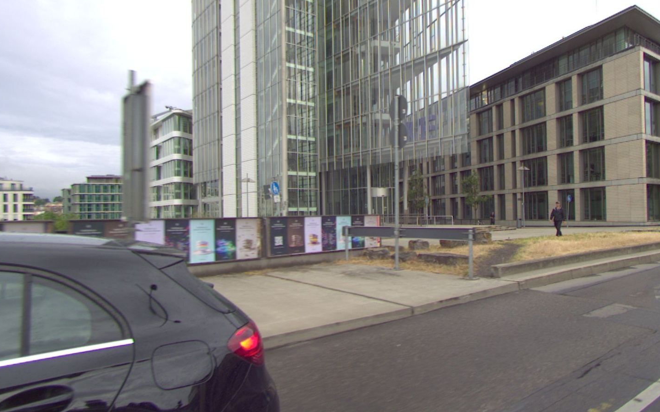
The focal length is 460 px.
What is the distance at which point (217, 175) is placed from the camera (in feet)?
202

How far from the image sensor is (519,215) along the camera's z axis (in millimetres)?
54750

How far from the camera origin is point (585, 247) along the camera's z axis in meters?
12.2

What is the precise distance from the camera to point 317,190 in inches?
1947

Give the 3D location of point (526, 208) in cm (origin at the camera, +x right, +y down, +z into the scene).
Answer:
(2338, 36, 5356)

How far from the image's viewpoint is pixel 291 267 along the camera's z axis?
1058 cm

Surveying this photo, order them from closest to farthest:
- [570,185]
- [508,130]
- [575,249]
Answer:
[575,249], [570,185], [508,130]

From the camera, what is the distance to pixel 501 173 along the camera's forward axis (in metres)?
57.0

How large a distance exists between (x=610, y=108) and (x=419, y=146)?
695 inches

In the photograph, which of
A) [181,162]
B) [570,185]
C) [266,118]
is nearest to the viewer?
[570,185]

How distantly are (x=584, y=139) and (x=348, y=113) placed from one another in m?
24.0

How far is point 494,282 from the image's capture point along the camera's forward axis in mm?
8137

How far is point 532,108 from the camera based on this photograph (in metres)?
51.4

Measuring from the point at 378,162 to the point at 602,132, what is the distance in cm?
2168

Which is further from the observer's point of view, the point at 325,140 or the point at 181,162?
the point at 181,162

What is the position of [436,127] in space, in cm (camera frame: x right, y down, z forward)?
(964, -681, 4091)

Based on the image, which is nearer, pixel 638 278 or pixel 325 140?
pixel 638 278

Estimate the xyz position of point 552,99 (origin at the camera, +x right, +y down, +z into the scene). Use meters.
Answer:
(23.67, -10.84, 47.59)

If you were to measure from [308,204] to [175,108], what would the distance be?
128ft

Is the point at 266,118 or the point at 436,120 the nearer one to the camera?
the point at 436,120

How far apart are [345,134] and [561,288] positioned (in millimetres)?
42628

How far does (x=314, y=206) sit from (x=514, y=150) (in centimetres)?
2521

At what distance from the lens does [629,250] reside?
12.8m
